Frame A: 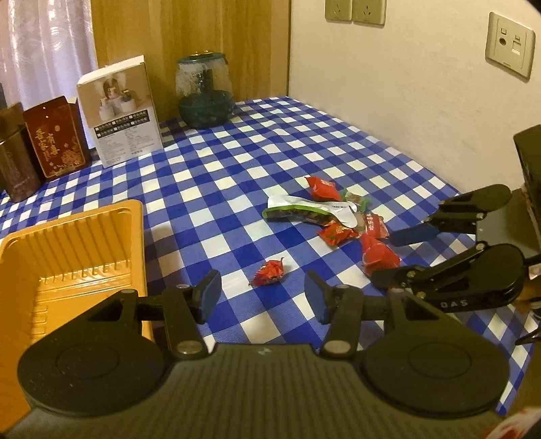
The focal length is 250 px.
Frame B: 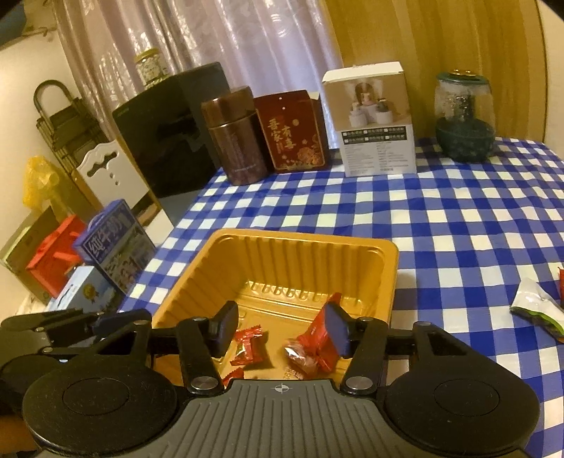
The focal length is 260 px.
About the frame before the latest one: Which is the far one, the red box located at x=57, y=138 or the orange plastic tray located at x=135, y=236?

the red box

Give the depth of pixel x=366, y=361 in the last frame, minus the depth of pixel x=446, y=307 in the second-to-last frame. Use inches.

-2.6 in

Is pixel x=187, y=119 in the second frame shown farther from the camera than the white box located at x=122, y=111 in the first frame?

yes

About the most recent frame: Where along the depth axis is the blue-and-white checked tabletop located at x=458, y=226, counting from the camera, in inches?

11.7 in

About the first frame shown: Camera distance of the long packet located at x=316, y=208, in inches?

11.4 in

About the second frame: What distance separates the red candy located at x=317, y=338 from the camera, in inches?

8.8 in

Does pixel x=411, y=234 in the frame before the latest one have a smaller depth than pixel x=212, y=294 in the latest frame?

yes

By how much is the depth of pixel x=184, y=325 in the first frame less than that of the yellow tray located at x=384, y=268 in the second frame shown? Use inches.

5.8 in

